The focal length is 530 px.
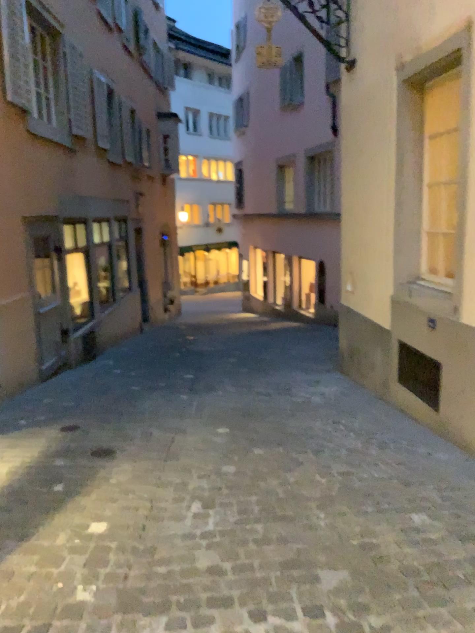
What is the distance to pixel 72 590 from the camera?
2178 millimetres

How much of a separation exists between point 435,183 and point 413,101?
2.50 ft

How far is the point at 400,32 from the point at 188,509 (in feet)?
13.4

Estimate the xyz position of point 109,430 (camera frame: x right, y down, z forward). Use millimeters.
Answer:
(-1076, 1018, 4449)

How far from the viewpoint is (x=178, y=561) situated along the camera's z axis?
7.86ft

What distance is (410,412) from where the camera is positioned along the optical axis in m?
4.44

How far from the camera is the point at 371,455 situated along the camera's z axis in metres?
3.61

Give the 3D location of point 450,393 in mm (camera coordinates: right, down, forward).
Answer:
(1512, 592, 3732)

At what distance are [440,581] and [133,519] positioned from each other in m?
1.52

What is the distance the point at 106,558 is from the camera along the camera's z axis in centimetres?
242

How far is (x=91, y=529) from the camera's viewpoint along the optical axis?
269 centimetres

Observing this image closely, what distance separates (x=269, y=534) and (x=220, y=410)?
2413 millimetres

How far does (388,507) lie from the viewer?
2.83 meters

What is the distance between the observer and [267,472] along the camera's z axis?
3.39 metres

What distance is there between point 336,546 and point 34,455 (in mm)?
2381

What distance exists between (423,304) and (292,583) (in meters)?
2.58

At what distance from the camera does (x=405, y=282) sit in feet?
15.4

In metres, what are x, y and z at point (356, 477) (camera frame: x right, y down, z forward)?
(0.74, 1.03, 3.25)
